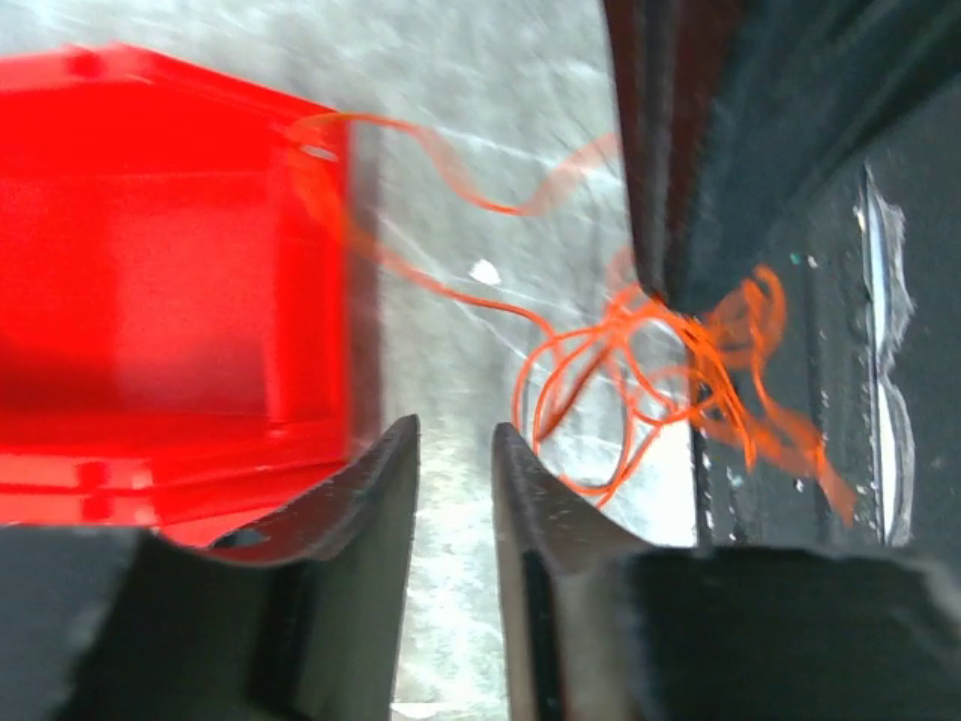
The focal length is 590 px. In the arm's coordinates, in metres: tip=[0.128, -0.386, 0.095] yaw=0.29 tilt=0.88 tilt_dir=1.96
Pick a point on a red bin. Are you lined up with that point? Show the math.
Red bin: pixel (150, 301)
Going straight down, the gripper lands at: (490, 409)
Offset right in the picture ≈ -0.140 m
Offset up in the picture ≈ 0.042 m
Picture right, in the arm's axes = (cos(yaw), sin(yaw)) = (cos(0.29), sin(0.29)) = (0.958, 0.286)
Picture up, in the arm's axes = (-sin(yaw), cos(yaw)) = (-0.286, 0.958)
Move = offset right · picture right + offset up · picture up = -0.140 · (0.958, 0.286) + 0.042 · (-0.286, 0.958) = (-0.146, 0.000) m
New position = tip + move = (0.128, -0.386) + (-0.146, 0.000) = (-0.018, -0.386) m
Length of the move = √((-0.146)² + 0.000²) = 0.146 m
Lined up (within 0.02 m)? 0.146 ≥ 0.02, so no
